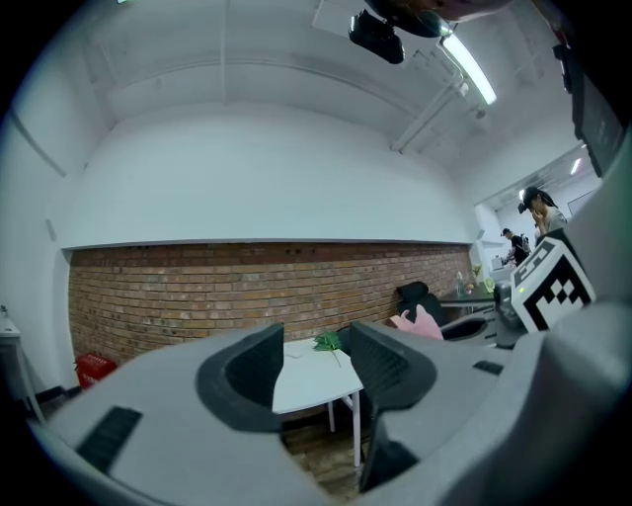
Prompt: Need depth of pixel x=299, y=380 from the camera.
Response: 45 cm

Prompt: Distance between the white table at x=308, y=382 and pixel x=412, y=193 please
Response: 198 cm

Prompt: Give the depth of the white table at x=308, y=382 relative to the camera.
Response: 44 cm

